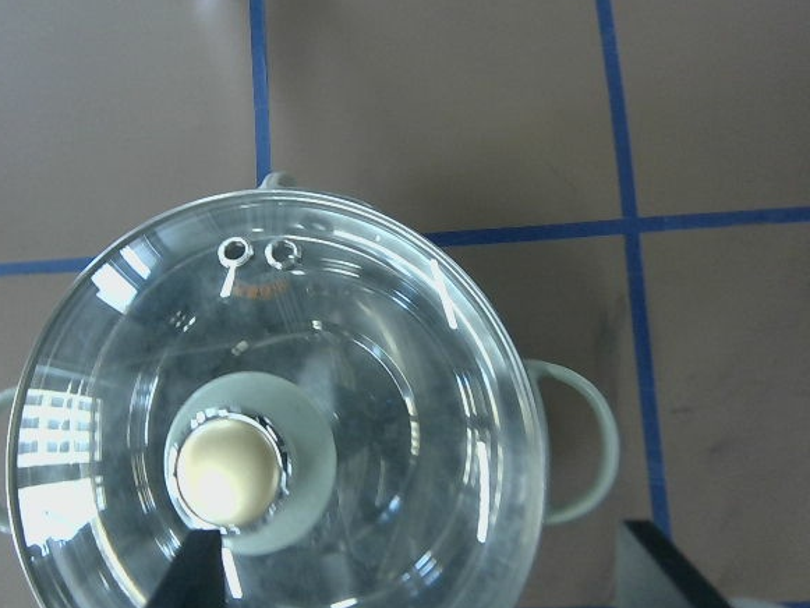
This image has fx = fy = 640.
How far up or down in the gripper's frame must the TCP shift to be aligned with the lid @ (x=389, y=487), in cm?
6.5 cm down
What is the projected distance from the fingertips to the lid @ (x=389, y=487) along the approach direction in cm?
19.6 cm
